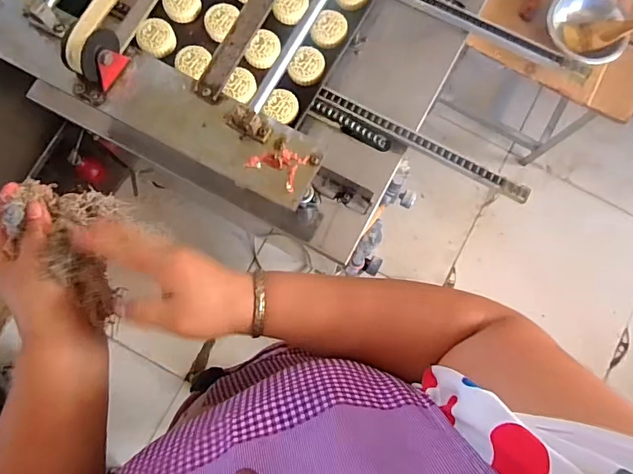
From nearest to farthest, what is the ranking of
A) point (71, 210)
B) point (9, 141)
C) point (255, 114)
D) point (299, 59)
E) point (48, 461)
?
1. point (48, 461)
2. point (71, 210)
3. point (255, 114)
4. point (299, 59)
5. point (9, 141)

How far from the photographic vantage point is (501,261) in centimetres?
150.0

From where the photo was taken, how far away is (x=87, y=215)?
1.450 ft

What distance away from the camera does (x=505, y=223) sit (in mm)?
1505

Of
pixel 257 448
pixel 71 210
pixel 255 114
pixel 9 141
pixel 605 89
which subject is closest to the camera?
pixel 257 448

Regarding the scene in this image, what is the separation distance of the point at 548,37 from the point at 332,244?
0.729 meters

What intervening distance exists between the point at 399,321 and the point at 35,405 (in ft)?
0.993

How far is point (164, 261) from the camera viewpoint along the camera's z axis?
358mm

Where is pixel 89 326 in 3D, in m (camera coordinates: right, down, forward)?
(-0.199, 0.079, 0.394)

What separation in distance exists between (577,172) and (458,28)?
3.012ft

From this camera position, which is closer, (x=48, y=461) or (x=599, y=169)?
(x=48, y=461)

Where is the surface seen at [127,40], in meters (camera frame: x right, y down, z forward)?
(-0.278, -0.291, 0.661)

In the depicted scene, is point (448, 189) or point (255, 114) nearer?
point (255, 114)

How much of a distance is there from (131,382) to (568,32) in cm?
150.1

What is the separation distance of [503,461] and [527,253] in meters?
1.411

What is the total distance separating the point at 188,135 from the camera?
648mm

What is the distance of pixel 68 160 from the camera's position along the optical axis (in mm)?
1363

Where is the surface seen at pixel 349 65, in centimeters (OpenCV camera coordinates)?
(6.7, -35.2, 91.8)

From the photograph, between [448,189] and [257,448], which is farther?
[448,189]

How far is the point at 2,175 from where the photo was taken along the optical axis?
4.321 feet

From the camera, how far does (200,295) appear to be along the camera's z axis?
361 millimetres

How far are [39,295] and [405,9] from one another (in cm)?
84.9

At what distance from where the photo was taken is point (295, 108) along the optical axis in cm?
84.2
